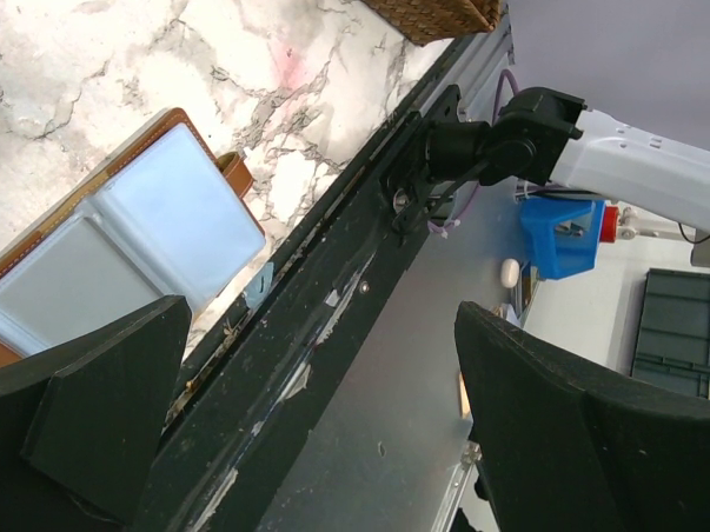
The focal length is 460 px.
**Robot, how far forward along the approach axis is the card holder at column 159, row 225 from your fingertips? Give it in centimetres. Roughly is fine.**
About 9cm

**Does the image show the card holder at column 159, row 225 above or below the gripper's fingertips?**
Above

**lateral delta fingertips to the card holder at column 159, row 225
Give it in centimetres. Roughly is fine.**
9cm to the left

